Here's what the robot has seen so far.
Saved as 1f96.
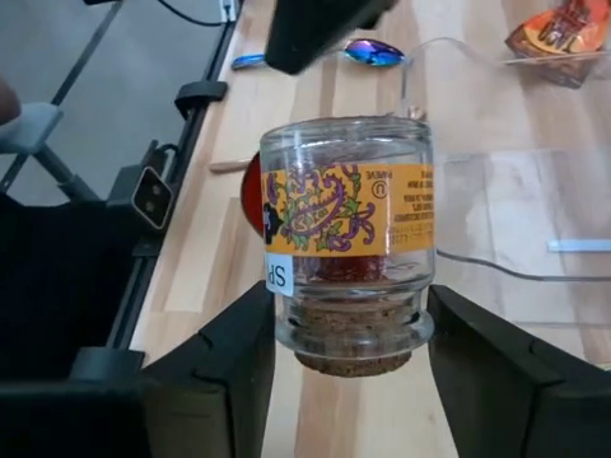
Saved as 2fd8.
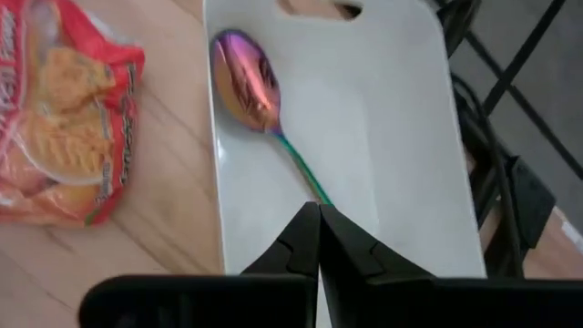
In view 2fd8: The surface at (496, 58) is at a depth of 1653 mm.
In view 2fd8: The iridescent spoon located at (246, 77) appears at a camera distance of 183 mm.
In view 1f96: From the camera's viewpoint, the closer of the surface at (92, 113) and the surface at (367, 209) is the surface at (367, 209).
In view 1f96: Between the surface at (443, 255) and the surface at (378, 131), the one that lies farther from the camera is the surface at (443, 255).
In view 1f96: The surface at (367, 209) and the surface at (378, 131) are 16 mm apart.
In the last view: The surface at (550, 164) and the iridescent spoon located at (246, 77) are 2121 mm apart.
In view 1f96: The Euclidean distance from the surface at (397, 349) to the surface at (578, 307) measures 244 mm.
